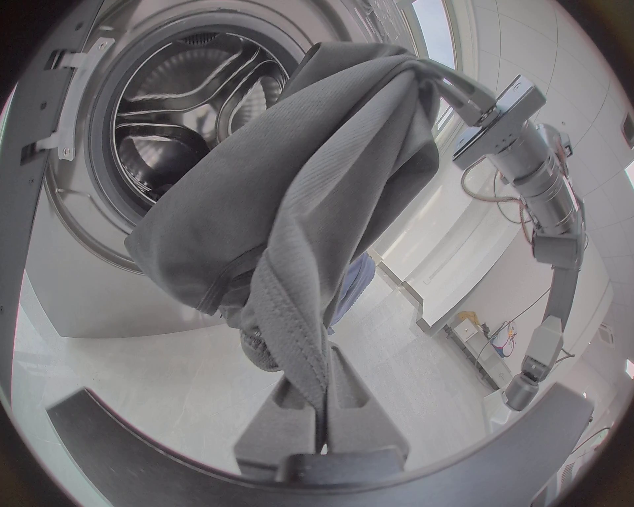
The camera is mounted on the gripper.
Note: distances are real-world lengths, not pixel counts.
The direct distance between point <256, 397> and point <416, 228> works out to 241 cm.
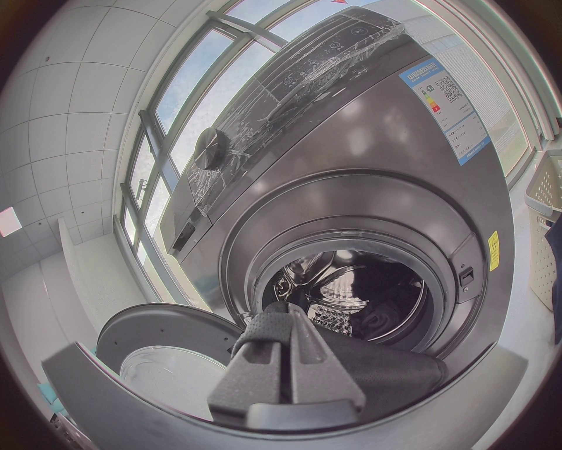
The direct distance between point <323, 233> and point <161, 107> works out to 232 cm.
